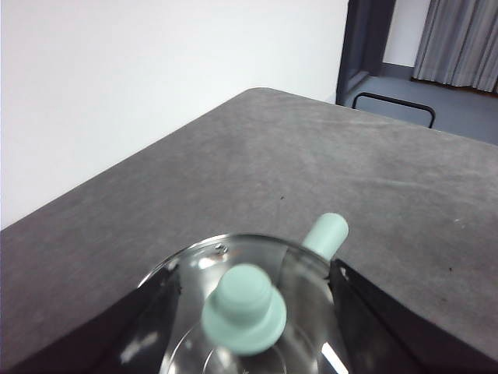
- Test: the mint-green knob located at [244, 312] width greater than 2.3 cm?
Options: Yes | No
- Yes
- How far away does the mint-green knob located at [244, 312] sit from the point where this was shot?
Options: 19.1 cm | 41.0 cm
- 19.1 cm
